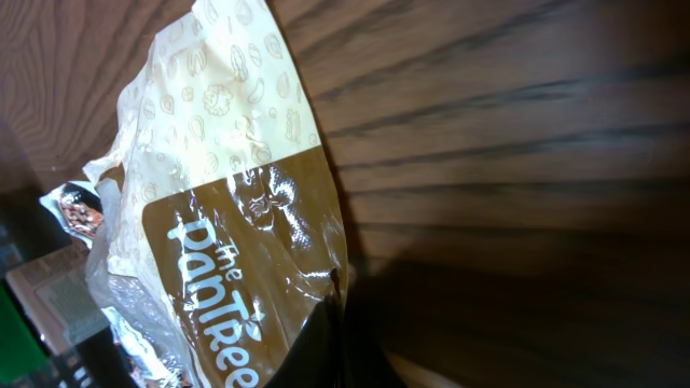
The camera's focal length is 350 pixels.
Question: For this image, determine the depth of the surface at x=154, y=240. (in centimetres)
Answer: About 12 cm from the camera.

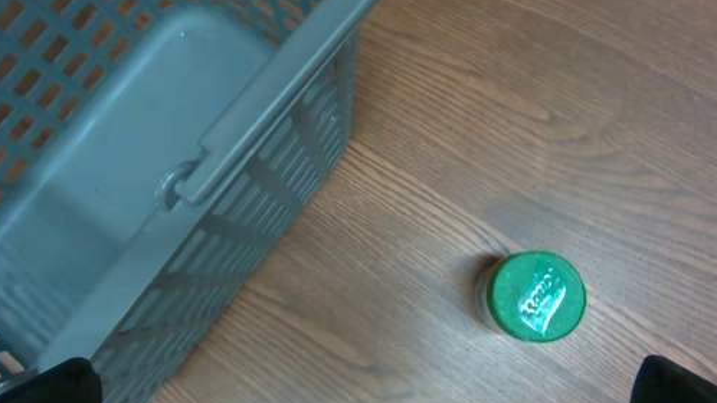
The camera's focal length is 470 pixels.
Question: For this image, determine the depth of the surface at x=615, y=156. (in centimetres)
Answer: About 43 cm from the camera.

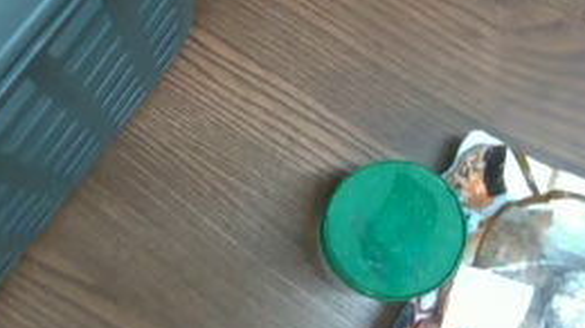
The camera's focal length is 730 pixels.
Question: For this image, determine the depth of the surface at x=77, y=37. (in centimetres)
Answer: About 24 cm from the camera.

